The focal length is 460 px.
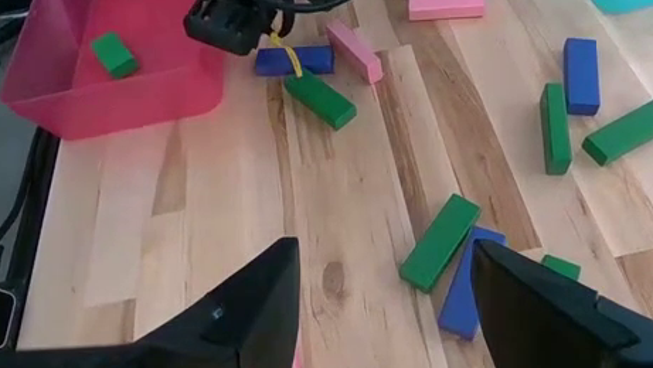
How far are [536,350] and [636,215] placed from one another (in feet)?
1.015

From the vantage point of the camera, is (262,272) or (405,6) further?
(405,6)

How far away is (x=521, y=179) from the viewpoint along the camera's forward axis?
0.352 meters

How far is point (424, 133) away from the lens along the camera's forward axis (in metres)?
0.391

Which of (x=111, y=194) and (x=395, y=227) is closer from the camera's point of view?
(x=395, y=227)

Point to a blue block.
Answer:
(463, 283)

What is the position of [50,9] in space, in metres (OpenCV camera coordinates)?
(-0.288, -0.183, 0.495)

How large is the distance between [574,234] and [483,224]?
0.211 ft

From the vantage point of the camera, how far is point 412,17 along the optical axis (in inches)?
18.03

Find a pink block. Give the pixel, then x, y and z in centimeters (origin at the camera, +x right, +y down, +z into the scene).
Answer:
(354, 51), at (2.8, -12.5, 43.3)

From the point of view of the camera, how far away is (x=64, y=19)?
0.517 m

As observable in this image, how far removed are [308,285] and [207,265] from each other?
0.084m

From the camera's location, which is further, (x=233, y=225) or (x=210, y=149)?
(x=210, y=149)

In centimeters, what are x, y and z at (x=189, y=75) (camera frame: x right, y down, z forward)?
(-11.8, -9.4, 40.4)

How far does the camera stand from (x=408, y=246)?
0.343 meters

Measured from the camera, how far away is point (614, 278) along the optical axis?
0.302 meters

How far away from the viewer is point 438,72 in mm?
422

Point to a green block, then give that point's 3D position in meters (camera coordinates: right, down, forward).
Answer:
(439, 242), at (0.082, 0.042, 0.326)

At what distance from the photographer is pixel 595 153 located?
343 millimetres

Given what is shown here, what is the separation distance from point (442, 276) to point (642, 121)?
201mm
